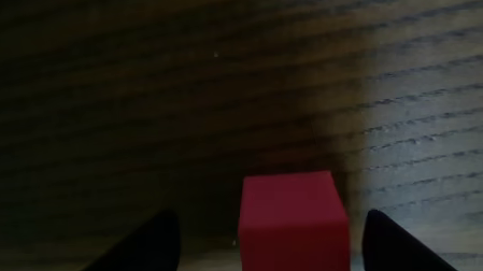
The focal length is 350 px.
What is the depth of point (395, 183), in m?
0.106
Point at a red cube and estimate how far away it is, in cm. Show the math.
Position in the image: (294, 219)
Edges: (239, 235), (347, 232)
Span in the image = √((347 - 239)² + (235 - 232)²) = 108 px
True span ≈ 2.5 cm
Depth = focal length × true span / span in the image = 350 × 2.5 / 108 = 8.1 cm
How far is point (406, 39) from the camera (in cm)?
9.6
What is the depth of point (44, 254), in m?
0.110
